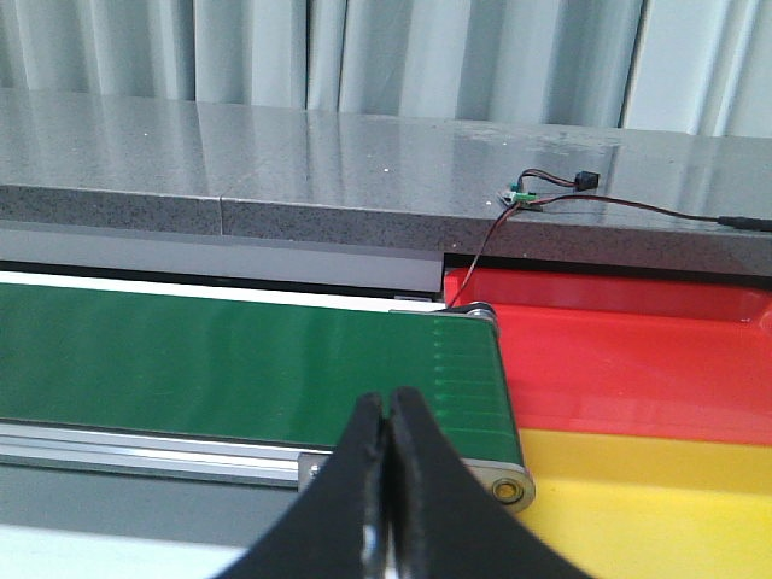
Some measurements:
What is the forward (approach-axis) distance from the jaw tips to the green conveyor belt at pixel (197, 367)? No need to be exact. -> about 21 cm
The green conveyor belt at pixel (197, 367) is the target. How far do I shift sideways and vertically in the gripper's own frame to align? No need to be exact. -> 11 cm left and 10 cm down
